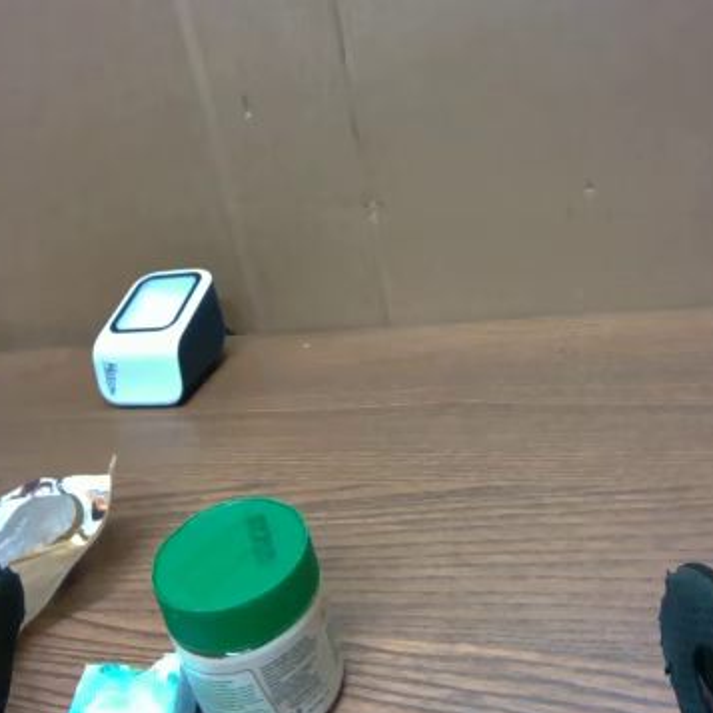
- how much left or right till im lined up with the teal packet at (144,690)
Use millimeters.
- 91 millimeters to the left
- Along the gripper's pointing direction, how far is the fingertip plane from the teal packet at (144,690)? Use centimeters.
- 12.0 centimeters
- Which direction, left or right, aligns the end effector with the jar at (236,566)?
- Left
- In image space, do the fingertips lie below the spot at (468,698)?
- No
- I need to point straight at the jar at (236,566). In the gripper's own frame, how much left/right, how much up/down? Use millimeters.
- 47 millimeters to the left, 111 millimeters down
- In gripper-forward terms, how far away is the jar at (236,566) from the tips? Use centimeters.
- 12.7 centimeters
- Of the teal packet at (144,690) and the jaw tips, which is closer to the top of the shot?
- The jaw tips
